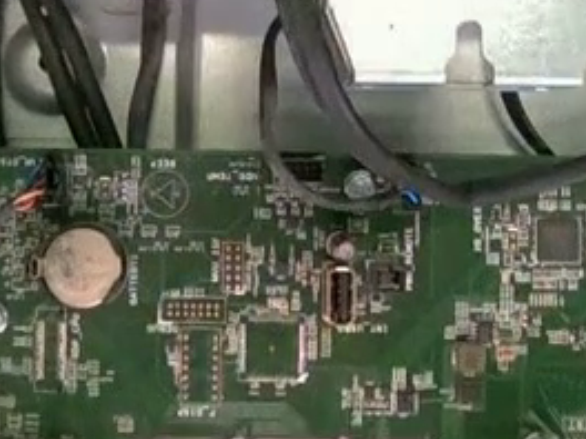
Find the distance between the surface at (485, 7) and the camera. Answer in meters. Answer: 0.148 meters.
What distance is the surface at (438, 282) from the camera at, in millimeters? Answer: 233 millimeters.
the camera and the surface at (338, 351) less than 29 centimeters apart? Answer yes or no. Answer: Yes.
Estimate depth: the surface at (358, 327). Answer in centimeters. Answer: 23.2 centimeters.
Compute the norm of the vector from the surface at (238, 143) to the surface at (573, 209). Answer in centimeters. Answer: 9.0 centimeters.
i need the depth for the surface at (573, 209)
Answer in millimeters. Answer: 235 millimeters.
